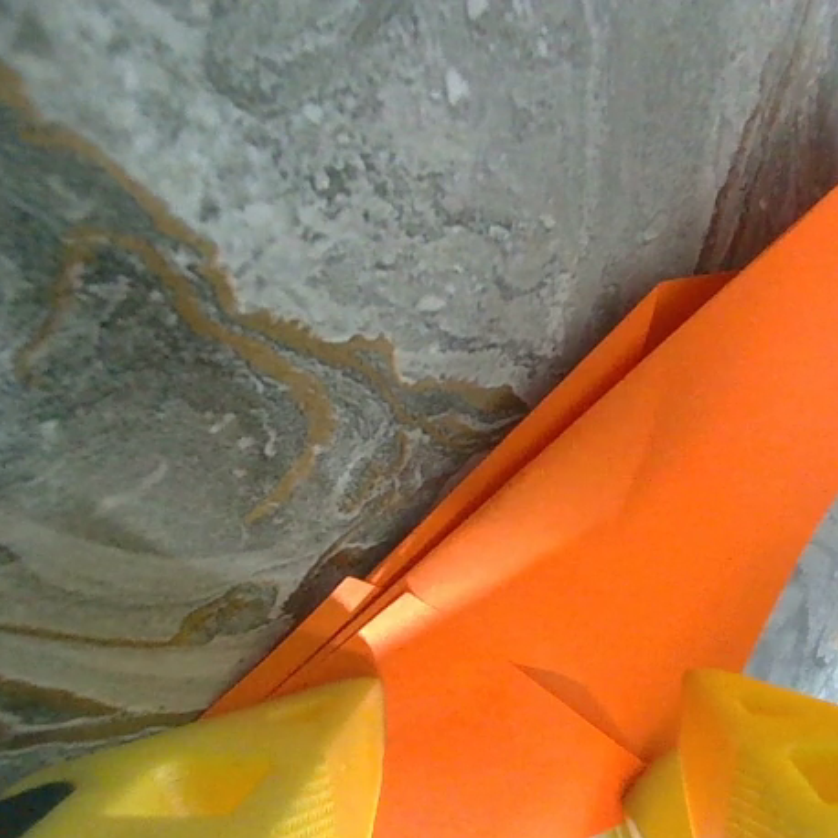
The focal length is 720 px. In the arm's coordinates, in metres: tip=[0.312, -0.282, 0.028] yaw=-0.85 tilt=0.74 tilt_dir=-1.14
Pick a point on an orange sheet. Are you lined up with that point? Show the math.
Orange sheet: pixel (617, 558)
Where the gripper would land if it went straight down: (480, 665)
Gap right in the picture ≈ 0.025 m
Gap up in the picture ≈ 0.004 m
Picture right, in the arm's axes = (cos(yaw), sin(yaw)) = (cos(-0.85), sin(-0.85)) = (0.660, -0.751)
Picture up, in the arm's axes = (-sin(yaw), cos(yaw)) = (0.751, 0.660)
Move = gap right × picture right + gap up × picture up = 0.025 × (0.660, -0.751) + 0.004 × (0.751, 0.660) = (0.020, -0.016) m
Target = tip + move = (0.312, -0.282) + (0.020, -0.016) = (0.332, -0.298) m
Length of the move = √(0.020² + (-0.016)²) = 0.026 m
Lined up (within 0.02 m)? 0.026 ≥ 0.02, so no
